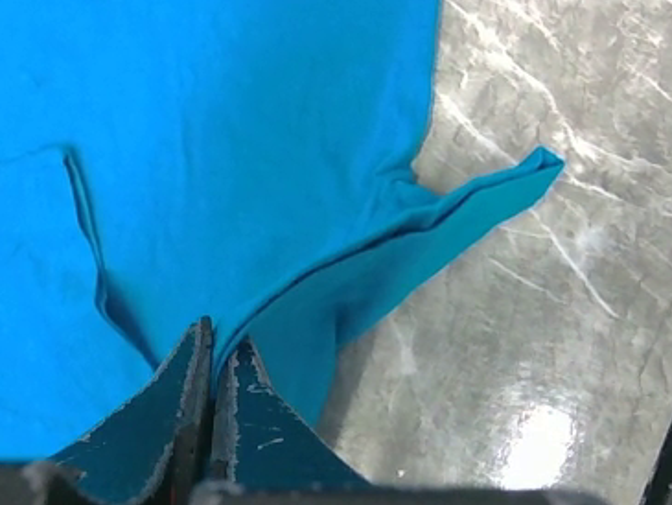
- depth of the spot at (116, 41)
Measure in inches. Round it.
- Its depth is about 12 in.
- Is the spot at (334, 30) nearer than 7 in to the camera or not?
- no
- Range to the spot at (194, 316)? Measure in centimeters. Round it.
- The camera is 29 cm from the spot at (194, 316).
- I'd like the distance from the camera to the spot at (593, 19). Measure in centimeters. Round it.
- Roughly 29 cm from the viewpoint.
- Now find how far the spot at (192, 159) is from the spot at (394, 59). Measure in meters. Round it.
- That's roughly 0.09 m.
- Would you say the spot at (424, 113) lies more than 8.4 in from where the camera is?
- yes
